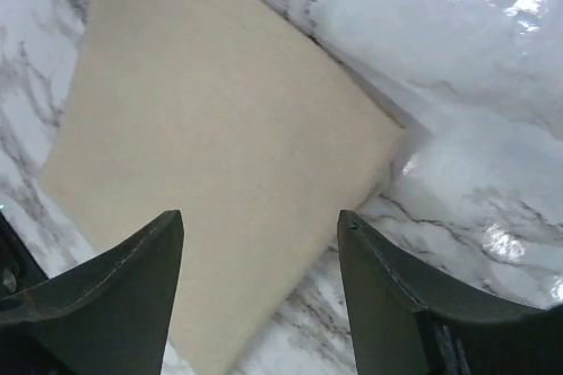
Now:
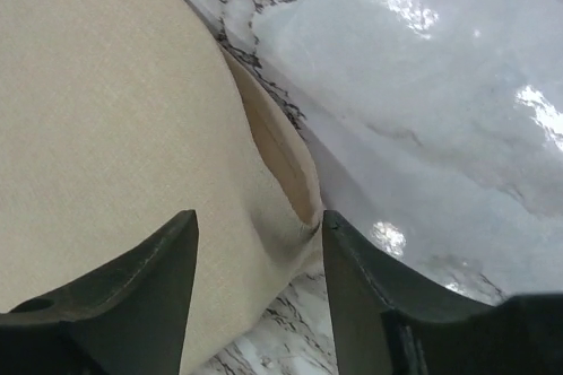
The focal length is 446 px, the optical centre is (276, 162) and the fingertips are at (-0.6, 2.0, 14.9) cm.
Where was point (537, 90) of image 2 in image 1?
[551, 29]
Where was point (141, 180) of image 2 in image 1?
[231, 143]
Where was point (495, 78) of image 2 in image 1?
[512, 24]
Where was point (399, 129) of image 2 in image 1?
[435, 81]
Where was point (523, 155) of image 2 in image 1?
[546, 88]
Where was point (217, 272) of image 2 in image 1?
[290, 208]
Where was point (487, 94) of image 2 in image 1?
[507, 38]
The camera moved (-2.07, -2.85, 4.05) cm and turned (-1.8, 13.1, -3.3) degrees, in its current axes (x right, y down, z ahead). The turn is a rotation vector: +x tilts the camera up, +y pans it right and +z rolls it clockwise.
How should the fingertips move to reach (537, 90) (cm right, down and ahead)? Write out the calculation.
Same point in image 1: (551, 29)
Lens distortion: small
Corrected for the turn = (551, 29) rotated by (1.8, -13.1, 3.3) degrees = (434, 40)
Shift in x = 434 - 537 = -103 px
Pixels from centre = 434 - 276 = 158 px
Depth = (focal length * move right - pixels from centre * move ahead) / shift = (446 * (-2.07) - 158 * 4.05) / (-103) = (-923.22 - 639.9) / (-103) = -1563.12 / (-103) = 15.2 cm
Right of the camera: about 9.1 cm
Down from the camera: about -2.5 cm
From the fingertips = (right, down, depth) - fingertips = (9.1, -2.5, 15.2) - (-0.6, 2.0, 14.9) = (9.7, -4.5, 0.3) cm
Would the fingertips close on that exact spot? no
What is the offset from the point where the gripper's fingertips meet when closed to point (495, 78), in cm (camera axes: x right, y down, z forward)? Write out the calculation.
Same point in image 1: (512, 24)
Lens distortion: small
Corrected for the turn = (512, 24) rotated by (1.8, -13.1, 3.3) degrees = (402, 31)
Shift in x = 402 - 495 = -93 px
Pixels from centre = 402 - 276 = 126 px
Depth = (focal length * move right - pixels from centre * move ahead) / shift = (446 * (-2.07) - 126 * 4.05) / (-93) = (-923.22 - 510.3) / (-93) = -1433.52 / (-93) = 15.4 cm
Right of the camera = (x - centre x) * depth / focal length = (495 - 276) * 15.4 / 446 = 7.6 cm
Down from the camera = (y - centre y) * depth / focal length = (78 - 162) * 15.4 / 446 = -2.9 cm
From the fingertips = (right, down, depth) - fingertips = (7.6, -2.9, 15.4) - (-0.6, 2.0, 14.9) = (8.2, -4.9, 0.5) cm
Would the fingertips close on that exact spot? no
